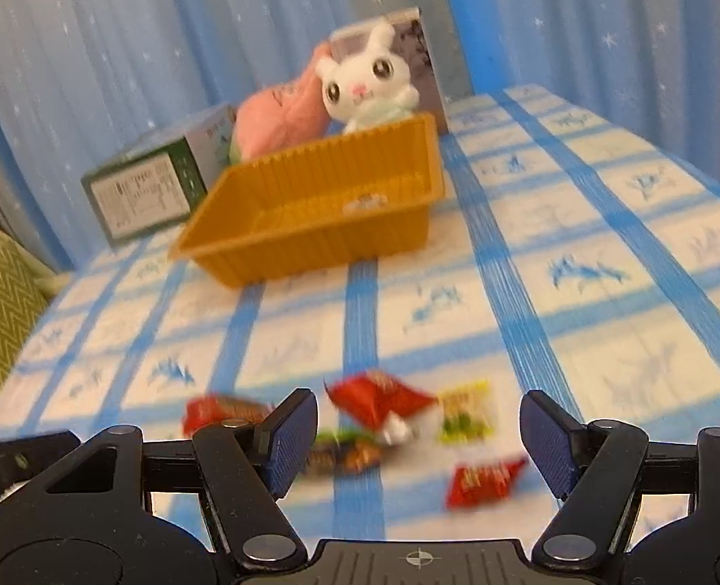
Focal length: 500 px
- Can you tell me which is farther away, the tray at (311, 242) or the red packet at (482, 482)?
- the tray
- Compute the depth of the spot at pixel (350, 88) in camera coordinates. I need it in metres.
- around 0.628 metres
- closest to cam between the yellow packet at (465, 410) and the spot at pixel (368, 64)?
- the yellow packet at (465, 410)
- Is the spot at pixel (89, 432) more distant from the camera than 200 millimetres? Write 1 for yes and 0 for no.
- 1
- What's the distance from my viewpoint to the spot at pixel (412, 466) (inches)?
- around 10.9 inches
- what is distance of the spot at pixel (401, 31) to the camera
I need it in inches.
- around 25.2 inches
